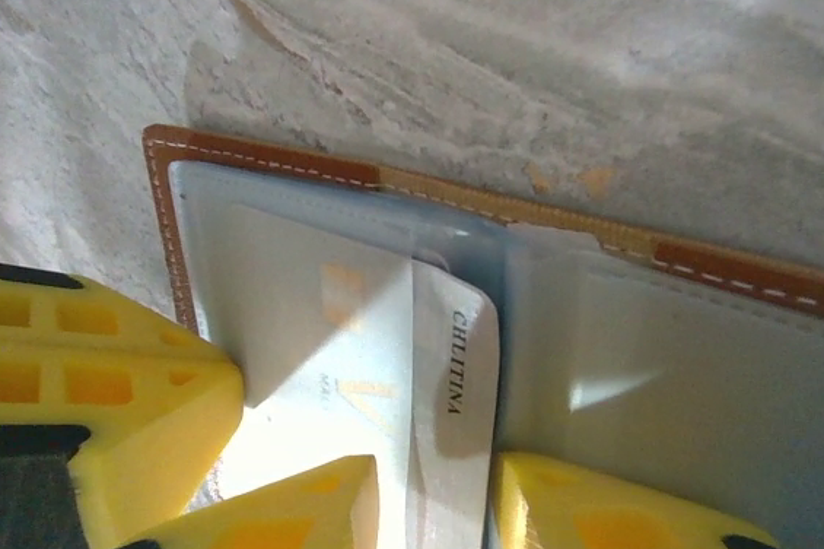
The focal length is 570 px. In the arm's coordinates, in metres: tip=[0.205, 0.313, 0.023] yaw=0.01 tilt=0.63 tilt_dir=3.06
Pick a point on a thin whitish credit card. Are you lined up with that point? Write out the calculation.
Thin whitish credit card: at (366, 349)
Spot straight below the gripper: (445, 473)
Offset right in the picture ~ -0.017 m
Offset up in the picture ~ 0.018 m
Picture right, in the arm's axes = (cos(yaw), sin(yaw)) = (cos(0.01), sin(0.01)) = (1.000, 0.010)
Picture up, in the arm's axes = (-sin(yaw), cos(yaw)) = (-0.010, 1.000)
Move = offset right * picture right + offset up * picture up = -0.017 * (1.000, 0.010) + 0.018 * (-0.010, 1.000) = (-0.017, 0.018) m
Target = tip + move = (0.205, 0.313) + (-0.017, 0.018) = (0.188, 0.331) m
Length of the move = sqrt((-0.017)**2 + 0.018**2) = 0.025 m
Lined up (within 0.02 m)? 0.025 >= 0.02, so no
